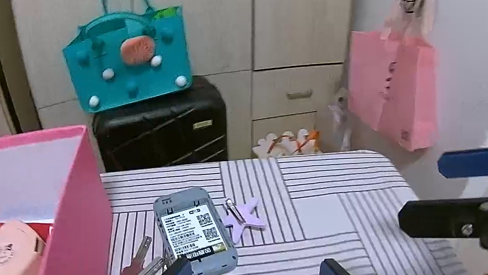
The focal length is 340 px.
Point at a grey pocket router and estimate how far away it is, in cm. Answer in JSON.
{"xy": [196, 235], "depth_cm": 30.8}
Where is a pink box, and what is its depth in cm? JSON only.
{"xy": [81, 197], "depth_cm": 24.1}
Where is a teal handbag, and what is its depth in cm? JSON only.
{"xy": [128, 59], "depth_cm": 70.0}
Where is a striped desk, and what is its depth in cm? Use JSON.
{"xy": [338, 197], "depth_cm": 37.4}
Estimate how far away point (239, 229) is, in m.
0.33
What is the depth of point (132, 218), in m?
0.34
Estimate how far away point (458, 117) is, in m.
0.66
